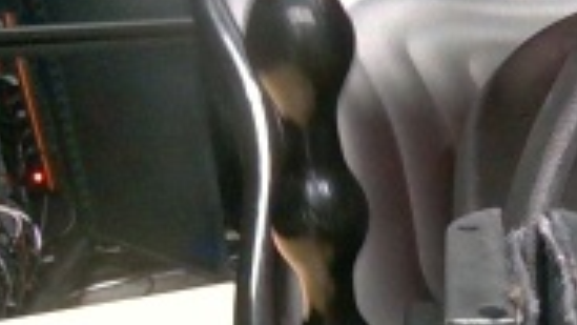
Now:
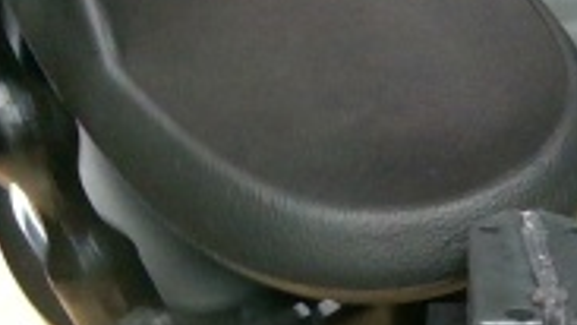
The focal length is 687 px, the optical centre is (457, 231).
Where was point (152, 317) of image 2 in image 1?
out of view
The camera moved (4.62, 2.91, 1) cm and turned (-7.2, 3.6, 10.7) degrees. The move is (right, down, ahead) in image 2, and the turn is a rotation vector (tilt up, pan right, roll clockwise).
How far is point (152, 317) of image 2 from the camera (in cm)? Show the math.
In image 1: out of view, so can't triangulate
Estimated depth ≈ 13.1 cm
